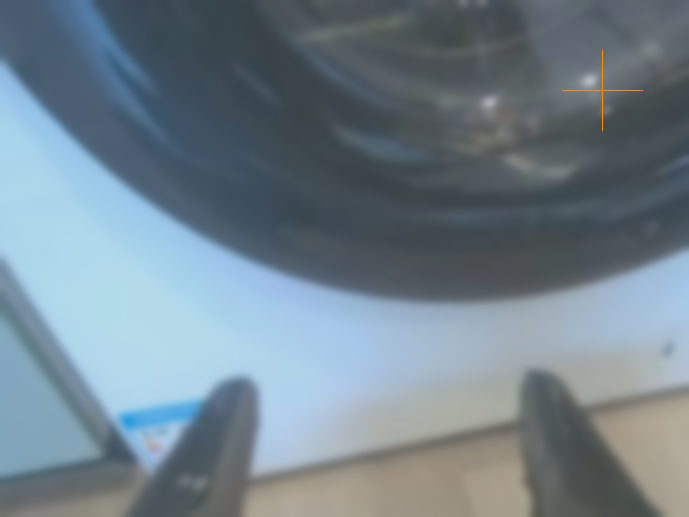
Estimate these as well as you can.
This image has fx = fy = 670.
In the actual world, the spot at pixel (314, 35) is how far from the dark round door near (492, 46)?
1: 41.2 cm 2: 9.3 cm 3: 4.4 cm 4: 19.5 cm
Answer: 2
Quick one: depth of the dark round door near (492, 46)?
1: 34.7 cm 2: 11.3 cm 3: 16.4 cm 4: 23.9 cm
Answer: 1
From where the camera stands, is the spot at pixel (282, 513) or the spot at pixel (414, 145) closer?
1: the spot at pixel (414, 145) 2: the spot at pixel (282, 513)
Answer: 1
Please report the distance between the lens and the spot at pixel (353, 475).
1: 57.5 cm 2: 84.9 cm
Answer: 1
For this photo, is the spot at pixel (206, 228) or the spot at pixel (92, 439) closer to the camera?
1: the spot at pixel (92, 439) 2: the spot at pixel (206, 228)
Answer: 2
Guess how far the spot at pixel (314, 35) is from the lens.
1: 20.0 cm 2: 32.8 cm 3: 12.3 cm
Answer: 2
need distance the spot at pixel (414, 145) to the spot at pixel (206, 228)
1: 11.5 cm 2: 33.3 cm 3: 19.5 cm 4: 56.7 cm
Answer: 1
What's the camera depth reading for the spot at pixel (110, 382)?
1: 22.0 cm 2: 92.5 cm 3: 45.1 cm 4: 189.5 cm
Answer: 3
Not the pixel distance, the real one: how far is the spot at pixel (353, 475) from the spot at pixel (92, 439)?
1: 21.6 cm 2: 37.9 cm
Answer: 1
